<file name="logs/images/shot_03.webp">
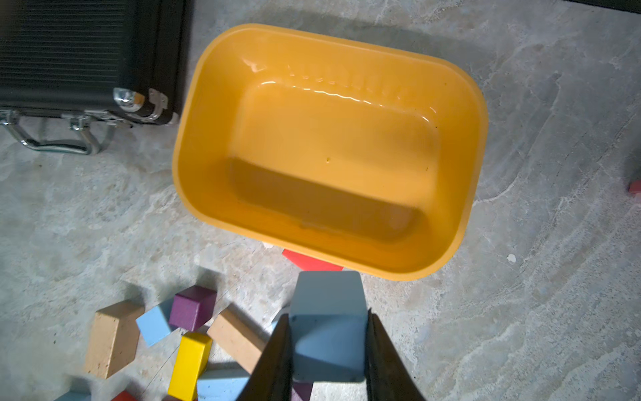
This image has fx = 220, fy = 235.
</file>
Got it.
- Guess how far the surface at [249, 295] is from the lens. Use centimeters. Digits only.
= 24.8
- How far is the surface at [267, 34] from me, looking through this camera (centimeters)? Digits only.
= 20.7
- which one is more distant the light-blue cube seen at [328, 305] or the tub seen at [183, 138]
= tub
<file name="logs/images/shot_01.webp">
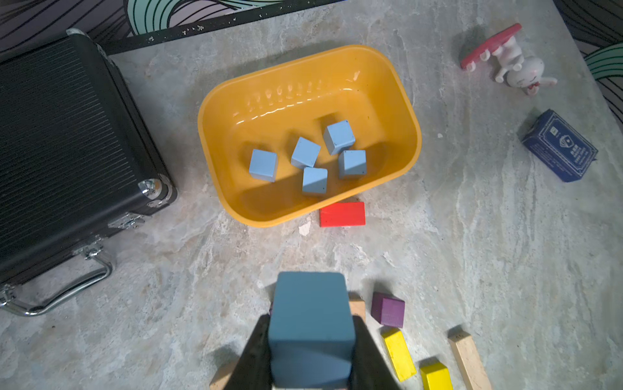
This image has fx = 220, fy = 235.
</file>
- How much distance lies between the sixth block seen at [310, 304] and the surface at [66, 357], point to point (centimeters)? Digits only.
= 35.1
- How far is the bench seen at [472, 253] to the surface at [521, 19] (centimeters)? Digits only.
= 40.3
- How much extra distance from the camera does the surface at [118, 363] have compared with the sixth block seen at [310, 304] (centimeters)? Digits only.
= 16.6
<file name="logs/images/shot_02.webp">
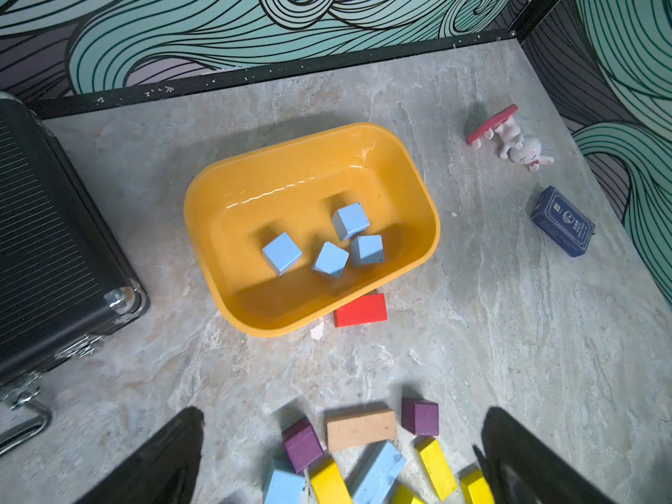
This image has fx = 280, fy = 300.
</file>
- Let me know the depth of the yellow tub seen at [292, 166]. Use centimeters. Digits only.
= 32.8
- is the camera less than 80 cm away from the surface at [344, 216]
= Yes
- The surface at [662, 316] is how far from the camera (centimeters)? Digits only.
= 45.1
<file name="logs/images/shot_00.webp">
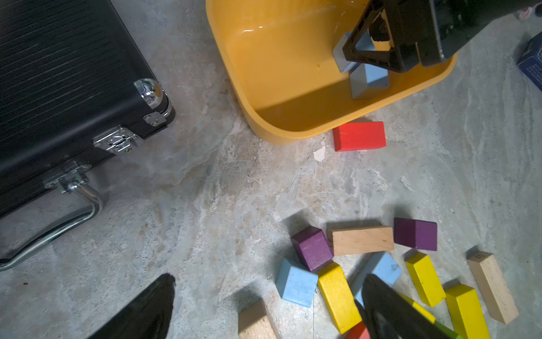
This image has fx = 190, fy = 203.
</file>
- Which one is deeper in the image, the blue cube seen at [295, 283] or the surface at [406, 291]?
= surface at [406, 291]
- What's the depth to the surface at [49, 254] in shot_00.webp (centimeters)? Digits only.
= 17.9
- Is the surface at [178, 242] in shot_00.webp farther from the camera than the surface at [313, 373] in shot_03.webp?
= Yes
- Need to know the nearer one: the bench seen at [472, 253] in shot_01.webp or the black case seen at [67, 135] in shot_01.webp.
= black case
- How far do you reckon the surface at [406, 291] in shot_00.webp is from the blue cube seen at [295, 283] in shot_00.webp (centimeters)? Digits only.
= 15.5
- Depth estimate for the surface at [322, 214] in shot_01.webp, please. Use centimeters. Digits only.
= 28.8
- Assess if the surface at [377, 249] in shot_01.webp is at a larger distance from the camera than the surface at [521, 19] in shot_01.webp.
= No
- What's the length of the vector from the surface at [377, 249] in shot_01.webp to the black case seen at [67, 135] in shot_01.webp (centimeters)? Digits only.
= 37.9
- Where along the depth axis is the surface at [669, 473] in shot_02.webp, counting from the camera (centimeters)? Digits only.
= 37.7
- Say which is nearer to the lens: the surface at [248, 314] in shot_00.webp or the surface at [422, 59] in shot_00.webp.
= surface at [422, 59] in shot_00.webp
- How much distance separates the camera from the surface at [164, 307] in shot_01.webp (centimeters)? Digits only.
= 26.9
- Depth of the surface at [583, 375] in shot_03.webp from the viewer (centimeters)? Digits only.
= 21.6
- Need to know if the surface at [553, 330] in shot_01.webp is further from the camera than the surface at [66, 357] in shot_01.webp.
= Yes
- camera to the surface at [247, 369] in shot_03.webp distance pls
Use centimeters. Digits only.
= 23.1
